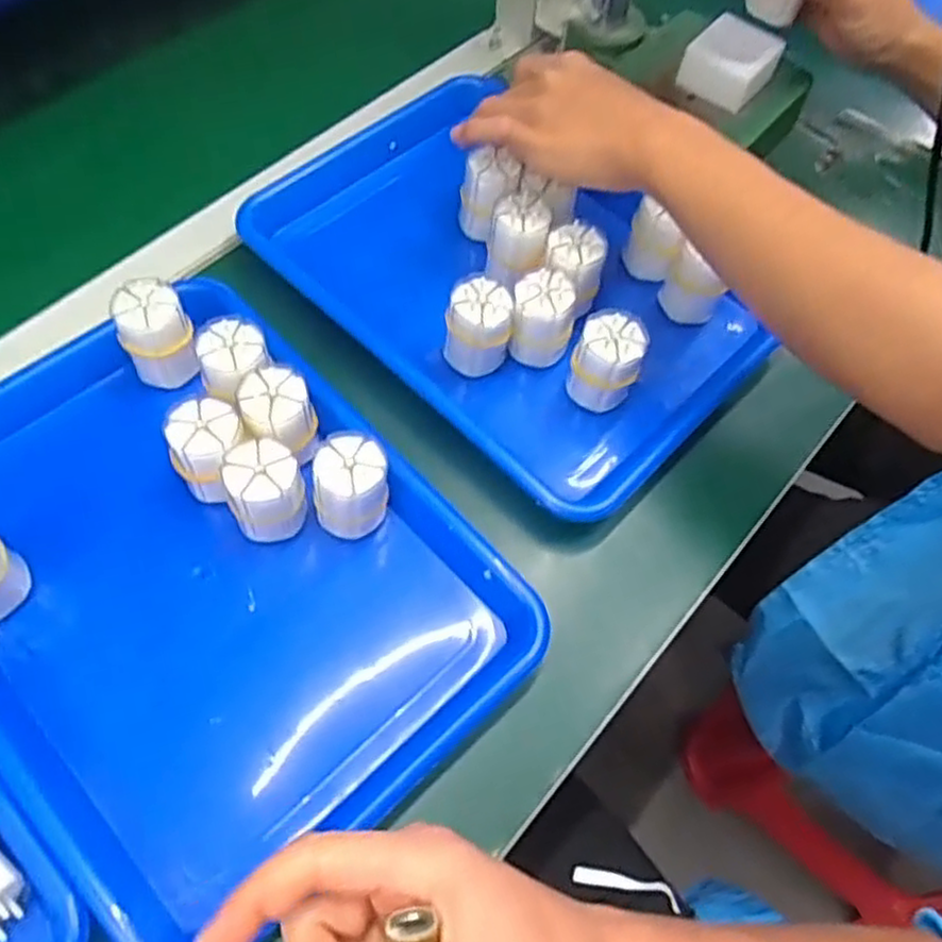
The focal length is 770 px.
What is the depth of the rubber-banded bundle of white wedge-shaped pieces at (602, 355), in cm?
47.5
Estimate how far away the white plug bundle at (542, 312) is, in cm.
49.1
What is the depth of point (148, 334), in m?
0.451
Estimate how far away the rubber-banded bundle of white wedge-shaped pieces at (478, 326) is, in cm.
48.5
